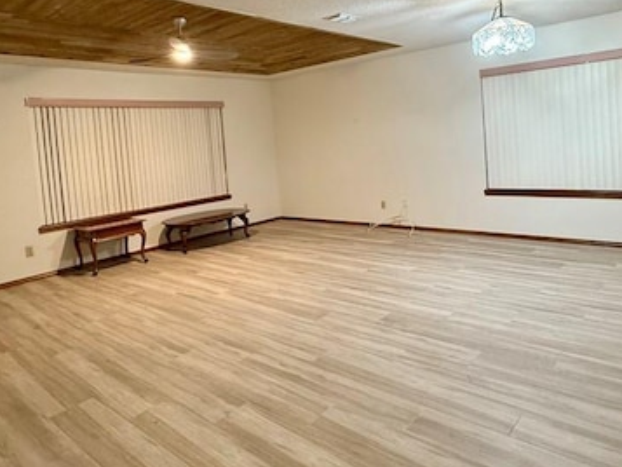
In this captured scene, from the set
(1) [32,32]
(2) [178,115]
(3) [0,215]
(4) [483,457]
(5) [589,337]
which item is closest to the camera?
(4) [483,457]

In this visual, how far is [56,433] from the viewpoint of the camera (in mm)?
2505

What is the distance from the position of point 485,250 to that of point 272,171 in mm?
4035

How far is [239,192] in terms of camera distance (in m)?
7.41

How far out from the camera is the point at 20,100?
16.3 ft

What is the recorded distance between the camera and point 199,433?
2398mm

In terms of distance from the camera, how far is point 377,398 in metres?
2.53

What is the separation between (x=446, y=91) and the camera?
18.2ft

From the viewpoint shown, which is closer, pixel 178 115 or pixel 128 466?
pixel 128 466

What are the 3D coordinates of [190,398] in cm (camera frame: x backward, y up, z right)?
(-271, -87, -65)

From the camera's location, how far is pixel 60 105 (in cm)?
526

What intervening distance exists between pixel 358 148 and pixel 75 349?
4553 millimetres

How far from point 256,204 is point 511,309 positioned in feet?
16.4

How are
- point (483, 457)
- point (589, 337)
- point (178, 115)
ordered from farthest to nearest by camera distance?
point (178, 115)
point (589, 337)
point (483, 457)

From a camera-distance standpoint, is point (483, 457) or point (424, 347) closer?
point (483, 457)

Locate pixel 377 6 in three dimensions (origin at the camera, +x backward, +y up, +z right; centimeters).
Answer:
(-342, 186, 54)

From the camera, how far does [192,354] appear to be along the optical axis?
3225 millimetres

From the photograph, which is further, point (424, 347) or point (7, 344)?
point (7, 344)

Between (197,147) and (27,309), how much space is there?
3187 mm

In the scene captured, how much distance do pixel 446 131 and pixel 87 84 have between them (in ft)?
14.9

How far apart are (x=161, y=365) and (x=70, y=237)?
3.21m

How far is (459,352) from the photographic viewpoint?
2.91 metres

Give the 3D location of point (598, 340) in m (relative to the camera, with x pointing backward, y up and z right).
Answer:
(-2.88, -0.63, 1.77)
